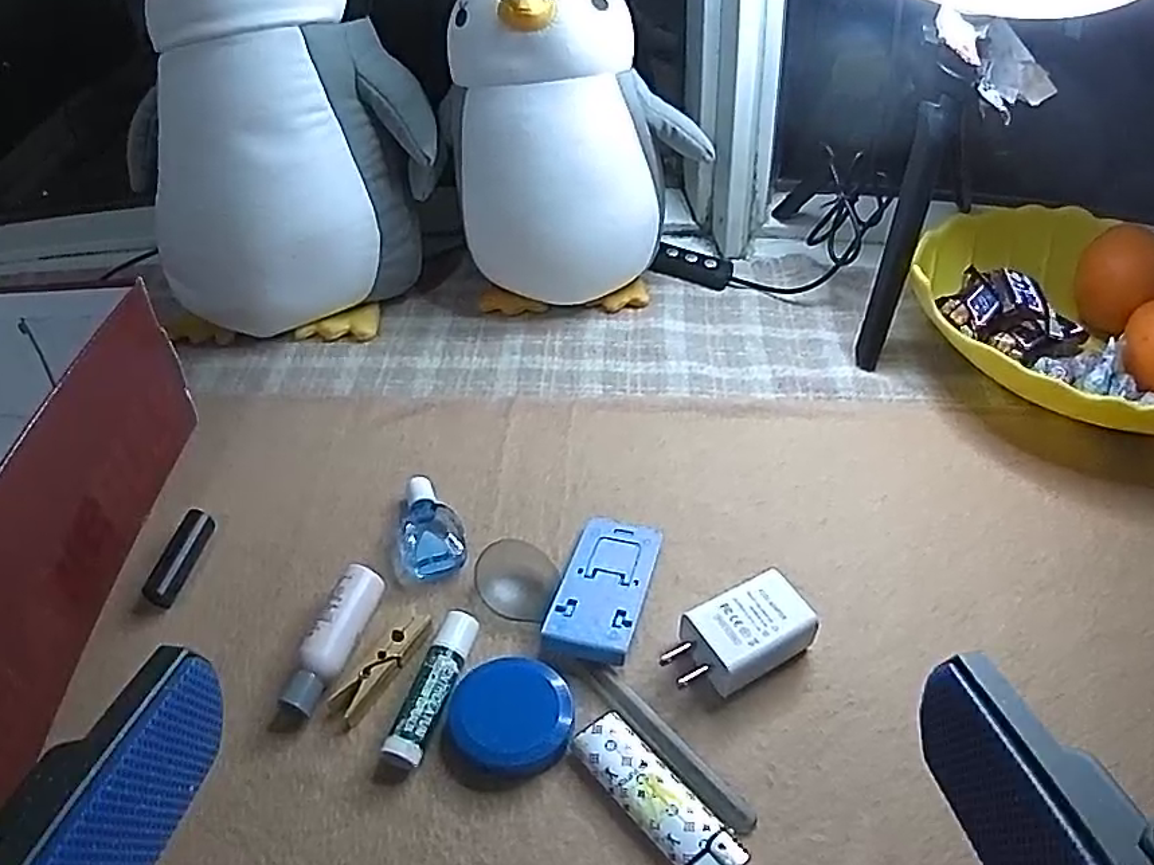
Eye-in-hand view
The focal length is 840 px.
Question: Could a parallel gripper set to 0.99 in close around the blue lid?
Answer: no

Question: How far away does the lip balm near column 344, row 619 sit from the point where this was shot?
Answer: 13.4 in

